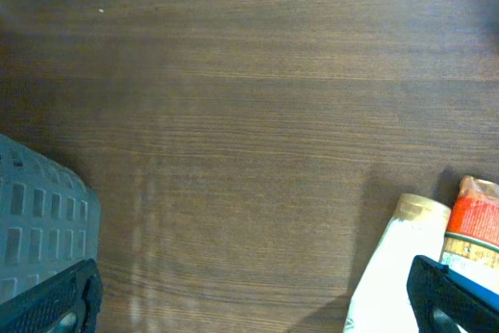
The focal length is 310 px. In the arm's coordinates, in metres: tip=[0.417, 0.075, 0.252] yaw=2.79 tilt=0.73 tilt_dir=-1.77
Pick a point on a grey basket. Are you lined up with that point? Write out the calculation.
Grey basket: pixel (23, 206)
Going straight down, the gripper lands at: (285, 257)
Error right in the picture ≈ -0.200 m
Error up in the picture ≈ 0.036 m
Picture right, in the arm's axes = (cos(yaw), sin(yaw)) = (cos(2.79), sin(2.79)) = (-0.939, 0.344)
Picture up, in the arm's axes = (-sin(yaw), cos(yaw)) = (-0.344, -0.939)
Move = error right · picture right + error up · picture up = -0.200 · (-0.939, 0.344) + 0.036 · (-0.344, -0.939) = (0.175, -0.103) m
Target = tip + move = (0.417, 0.075) + (0.175, -0.103) = (0.592, -0.028) m
Distance to move = √(0.175² + (-0.103)²) = 0.203 m
Lined up (within 0.02 m)? 0.203 ≥ 0.02, so no
